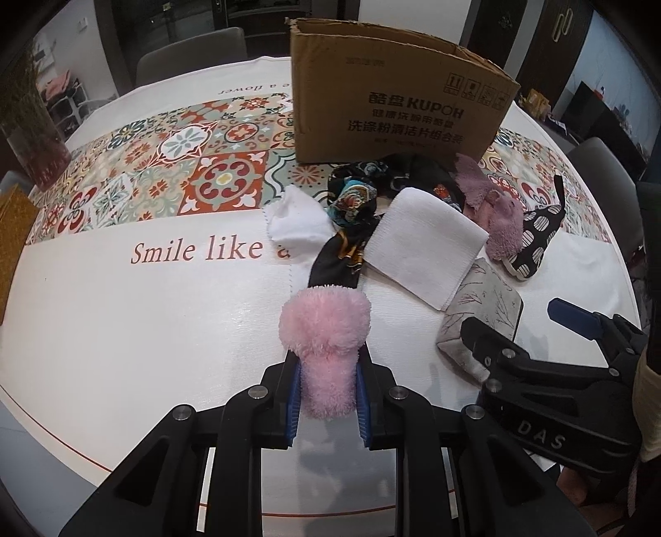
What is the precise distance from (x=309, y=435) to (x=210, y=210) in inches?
8.86

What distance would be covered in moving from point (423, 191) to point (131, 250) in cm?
29.2

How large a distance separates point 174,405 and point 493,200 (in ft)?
1.177

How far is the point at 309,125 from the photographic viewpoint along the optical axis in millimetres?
214

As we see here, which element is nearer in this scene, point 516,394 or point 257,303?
point 516,394

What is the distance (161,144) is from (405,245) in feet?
1.244

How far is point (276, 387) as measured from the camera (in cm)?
8.0

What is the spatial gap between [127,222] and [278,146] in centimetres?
21.0

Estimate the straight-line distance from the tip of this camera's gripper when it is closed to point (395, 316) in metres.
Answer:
0.087

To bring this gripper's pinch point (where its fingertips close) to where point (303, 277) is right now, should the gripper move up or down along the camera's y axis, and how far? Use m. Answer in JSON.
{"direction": "up", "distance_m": 0.038}

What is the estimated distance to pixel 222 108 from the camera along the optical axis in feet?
1.099

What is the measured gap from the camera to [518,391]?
0.072 meters

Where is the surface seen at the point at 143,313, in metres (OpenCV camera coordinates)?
(-0.166, 0.029, 0.185)

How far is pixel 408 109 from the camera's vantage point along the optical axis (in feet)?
0.650

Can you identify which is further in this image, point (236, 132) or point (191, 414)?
point (236, 132)

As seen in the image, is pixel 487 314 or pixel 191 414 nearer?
pixel 191 414

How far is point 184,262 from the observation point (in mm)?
208

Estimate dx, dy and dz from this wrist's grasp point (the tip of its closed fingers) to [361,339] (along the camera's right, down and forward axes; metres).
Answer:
(0.013, -0.012, -0.034)

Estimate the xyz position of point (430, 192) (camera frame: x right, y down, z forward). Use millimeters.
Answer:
(87, -75, 193)

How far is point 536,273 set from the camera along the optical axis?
0.226 metres

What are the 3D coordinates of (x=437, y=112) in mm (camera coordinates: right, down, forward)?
(111, -170, 198)

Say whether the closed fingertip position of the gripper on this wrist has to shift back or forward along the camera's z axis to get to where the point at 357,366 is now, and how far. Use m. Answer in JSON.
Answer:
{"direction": "back", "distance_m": 0.035}

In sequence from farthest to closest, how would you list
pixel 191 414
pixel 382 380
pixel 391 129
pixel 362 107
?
1. pixel 391 129
2. pixel 362 107
3. pixel 382 380
4. pixel 191 414

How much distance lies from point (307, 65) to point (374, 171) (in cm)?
11.4

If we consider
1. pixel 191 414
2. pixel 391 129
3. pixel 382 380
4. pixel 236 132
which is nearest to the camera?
pixel 191 414

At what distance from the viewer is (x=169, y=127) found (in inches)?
12.44

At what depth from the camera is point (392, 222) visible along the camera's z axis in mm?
195
